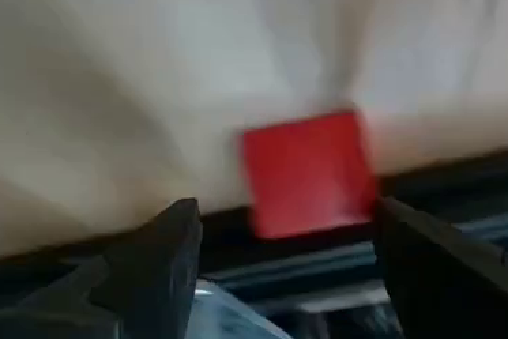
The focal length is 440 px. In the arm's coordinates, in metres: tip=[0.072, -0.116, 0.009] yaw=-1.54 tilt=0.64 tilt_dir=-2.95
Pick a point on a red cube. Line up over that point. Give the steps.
Red cube: pixel (308, 172)
Going straight down, the gripper lands at: (291, 202)
Offset right in the picture ≈ 0.005 m
Offset up in the picture ≈ 0.004 m
Picture right, in the arm's axes = (cos(yaw), sin(yaw)) = (cos(-1.54), sin(-1.54)) = (0.031, -1.000)
Picture up, in the arm's axes = (-sin(yaw), cos(yaw)) = (1.000, 0.031)
Move = offset right * picture right + offset up * picture up = 0.005 * (0.031, -1.000) + 0.004 * (1.000, 0.031) = (0.004, -0.005) m
New position = tip + move = (0.072, -0.116) + (0.004, -0.005) = (0.076, -0.121) m
Length of the move = sqrt(0.004^2 + (-0.005)^2) = 0.006 m
Lined up already (within 0.02 m)? 0.006 < 0.02, so yes
